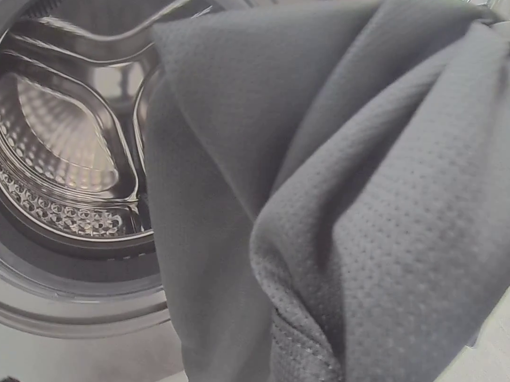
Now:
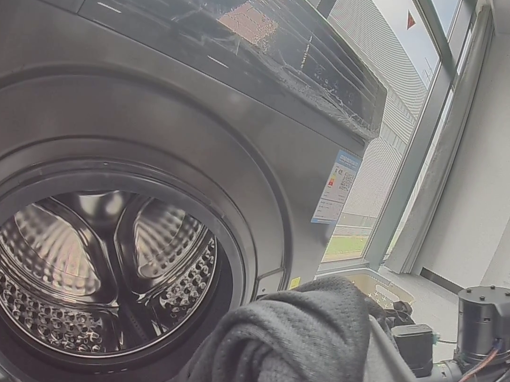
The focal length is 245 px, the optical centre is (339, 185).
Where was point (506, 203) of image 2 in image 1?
out of view
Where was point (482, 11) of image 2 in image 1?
out of view
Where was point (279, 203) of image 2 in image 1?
hidden
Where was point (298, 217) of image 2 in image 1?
hidden
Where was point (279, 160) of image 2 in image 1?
out of view
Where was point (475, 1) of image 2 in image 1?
out of view
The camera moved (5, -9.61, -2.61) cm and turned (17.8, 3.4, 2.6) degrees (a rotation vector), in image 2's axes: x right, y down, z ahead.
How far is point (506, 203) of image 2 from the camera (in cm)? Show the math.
In image 1: out of view, so can't triangulate
Estimated depth ≈ 203.0 cm
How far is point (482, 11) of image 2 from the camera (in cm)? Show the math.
In image 1: out of view, so can't triangulate
Estimated depth ≈ 200.8 cm
